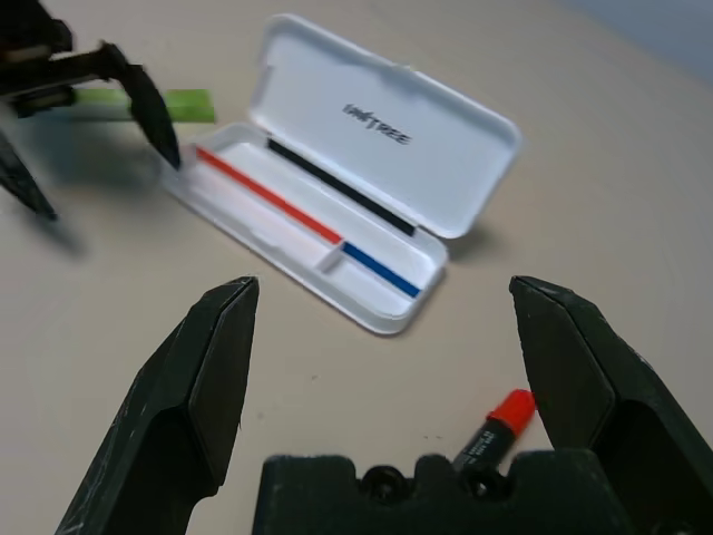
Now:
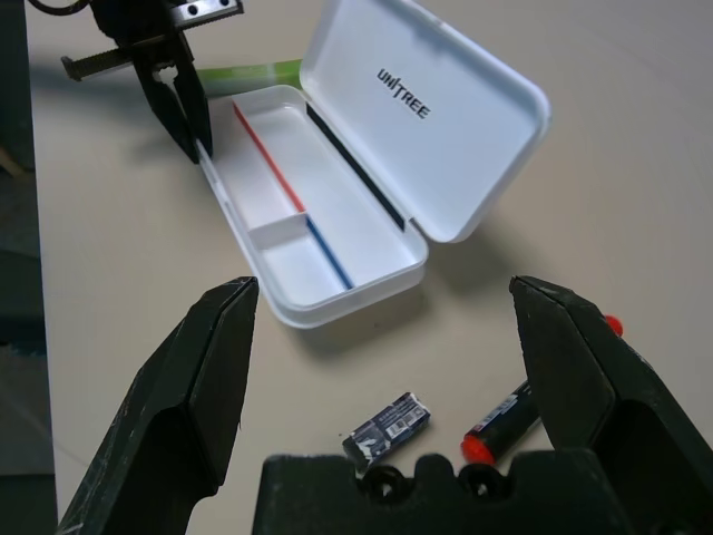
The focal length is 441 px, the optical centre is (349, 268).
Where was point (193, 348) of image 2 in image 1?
on the gripper
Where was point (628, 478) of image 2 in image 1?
on the gripper
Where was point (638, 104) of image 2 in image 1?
[528, 159]
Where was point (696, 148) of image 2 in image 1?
[579, 203]
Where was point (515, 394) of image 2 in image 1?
hidden
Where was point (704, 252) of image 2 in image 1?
[596, 305]
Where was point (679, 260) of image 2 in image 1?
hidden
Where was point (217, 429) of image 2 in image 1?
on the gripper
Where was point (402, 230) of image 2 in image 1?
moved
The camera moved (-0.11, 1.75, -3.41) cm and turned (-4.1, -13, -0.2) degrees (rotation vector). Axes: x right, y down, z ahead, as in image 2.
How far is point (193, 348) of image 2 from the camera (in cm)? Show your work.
Match in image 1: it moves with the camera, so can't triangulate
Depth: about 8.5 cm
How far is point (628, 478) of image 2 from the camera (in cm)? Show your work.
Match in image 1: it moves with the camera, so can't triangulate
Depth: about 7.6 cm
